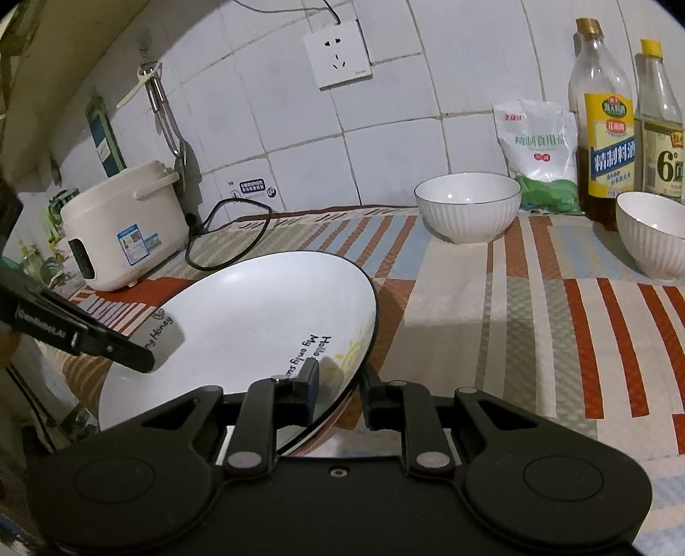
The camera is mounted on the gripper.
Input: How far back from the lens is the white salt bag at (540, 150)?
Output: That's 31.2 cm.
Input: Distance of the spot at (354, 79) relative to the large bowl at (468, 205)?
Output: My estimate is 27.4 cm.
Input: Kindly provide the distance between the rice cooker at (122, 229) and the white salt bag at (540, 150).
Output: Estimated: 67.0 cm.
